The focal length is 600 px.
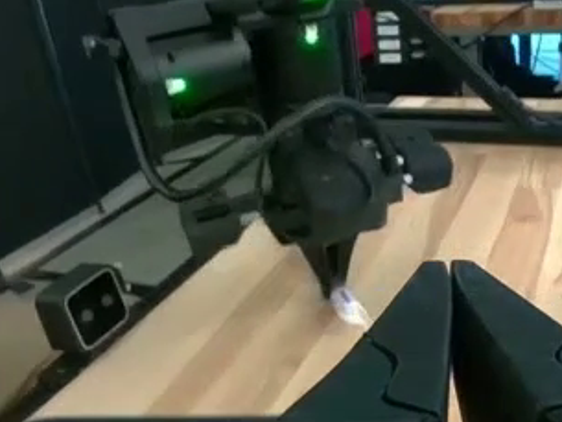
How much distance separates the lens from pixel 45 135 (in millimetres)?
2638

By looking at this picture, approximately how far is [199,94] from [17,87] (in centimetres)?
241.7

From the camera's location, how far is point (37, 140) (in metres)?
2.615

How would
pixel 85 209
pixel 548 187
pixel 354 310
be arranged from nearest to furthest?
1. pixel 354 310
2. pixel 548 187
3. pixel 85 209

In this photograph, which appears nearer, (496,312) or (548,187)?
(496,312)

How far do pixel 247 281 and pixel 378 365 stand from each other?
435 millimetres

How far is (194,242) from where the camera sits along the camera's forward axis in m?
0.408

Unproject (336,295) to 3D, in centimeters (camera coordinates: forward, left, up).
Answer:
(43.9, -4.1, -6.1)

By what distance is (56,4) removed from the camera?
2.622m

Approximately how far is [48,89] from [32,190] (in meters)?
0.417

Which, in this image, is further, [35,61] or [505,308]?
[35,61]

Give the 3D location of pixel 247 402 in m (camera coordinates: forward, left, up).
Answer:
(0.374, 0.018, -0.115)

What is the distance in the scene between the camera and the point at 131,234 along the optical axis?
2.552 meters

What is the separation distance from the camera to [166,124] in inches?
12.96

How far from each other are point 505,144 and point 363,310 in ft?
1.127

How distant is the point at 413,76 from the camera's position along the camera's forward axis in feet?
5.950

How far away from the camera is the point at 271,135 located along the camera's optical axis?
362 mm

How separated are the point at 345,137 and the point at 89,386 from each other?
0.228 m

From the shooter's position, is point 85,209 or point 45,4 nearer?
point 45,4

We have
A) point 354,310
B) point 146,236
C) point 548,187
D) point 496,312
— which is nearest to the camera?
point 496,312

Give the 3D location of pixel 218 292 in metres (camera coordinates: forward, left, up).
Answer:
(0.493, 0.046, -0.063)

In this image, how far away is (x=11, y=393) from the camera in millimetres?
429

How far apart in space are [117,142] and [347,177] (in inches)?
107.20
